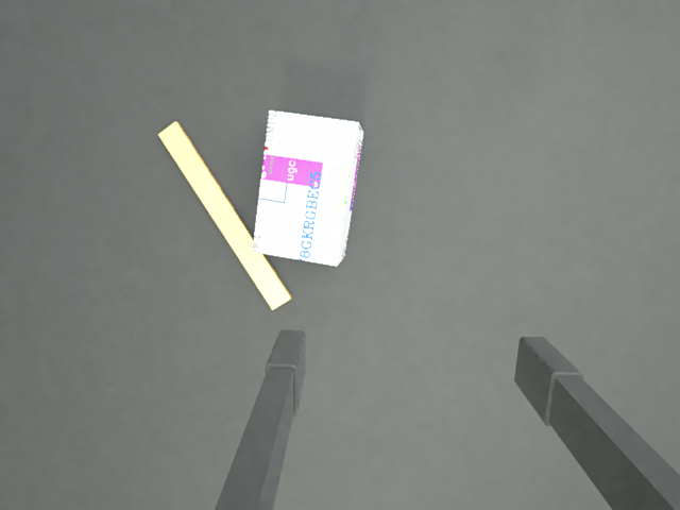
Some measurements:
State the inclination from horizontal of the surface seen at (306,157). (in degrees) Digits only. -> 0
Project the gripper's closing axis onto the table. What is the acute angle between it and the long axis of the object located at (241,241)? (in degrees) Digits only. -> 56
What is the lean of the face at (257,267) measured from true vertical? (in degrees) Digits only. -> 90
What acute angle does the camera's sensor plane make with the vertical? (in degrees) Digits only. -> 79
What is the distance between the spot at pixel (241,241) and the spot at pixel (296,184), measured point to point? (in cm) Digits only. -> 6.5
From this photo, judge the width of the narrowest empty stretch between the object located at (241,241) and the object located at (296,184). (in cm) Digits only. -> 0.8
